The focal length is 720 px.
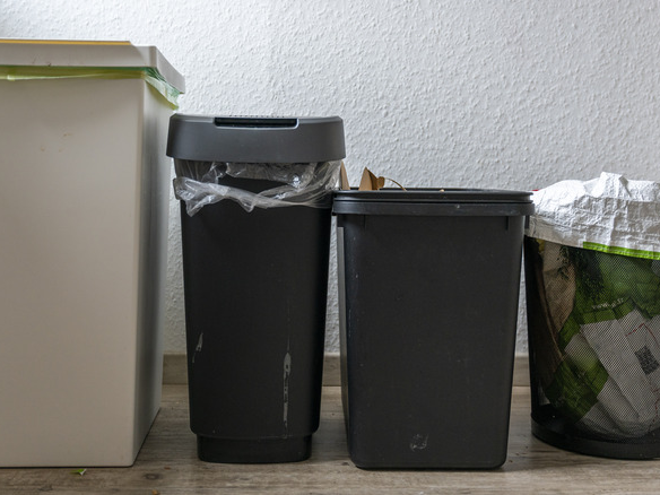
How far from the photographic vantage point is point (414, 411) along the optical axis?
1511 mm

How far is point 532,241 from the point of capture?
5.58ft

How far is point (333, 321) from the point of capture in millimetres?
2189

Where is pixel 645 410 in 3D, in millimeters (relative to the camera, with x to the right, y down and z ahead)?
(699, 361, 1587)

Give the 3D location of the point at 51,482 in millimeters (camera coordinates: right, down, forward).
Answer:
(-558, 469, 1447)

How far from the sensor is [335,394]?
2.14 meters

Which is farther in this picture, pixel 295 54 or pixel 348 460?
pixel 295 54

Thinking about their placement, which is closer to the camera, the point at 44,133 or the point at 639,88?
the point at 44,133

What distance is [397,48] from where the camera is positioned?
2.11m

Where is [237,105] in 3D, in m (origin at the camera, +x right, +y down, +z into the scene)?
(-0.27, -0.42, 2.12)

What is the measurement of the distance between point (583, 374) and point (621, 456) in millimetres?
197

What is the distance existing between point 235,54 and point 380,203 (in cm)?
89

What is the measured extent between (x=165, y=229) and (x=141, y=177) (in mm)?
403

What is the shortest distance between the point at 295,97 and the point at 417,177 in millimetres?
433

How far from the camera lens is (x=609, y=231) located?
1.56m

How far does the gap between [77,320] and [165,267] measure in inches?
17.2

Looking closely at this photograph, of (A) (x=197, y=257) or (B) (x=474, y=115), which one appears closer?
(A) (x=197, y=257)

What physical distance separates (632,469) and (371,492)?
59 cm

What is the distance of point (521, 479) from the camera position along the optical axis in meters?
1.49

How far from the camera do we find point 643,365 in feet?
5.17

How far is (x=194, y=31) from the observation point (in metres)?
2.10
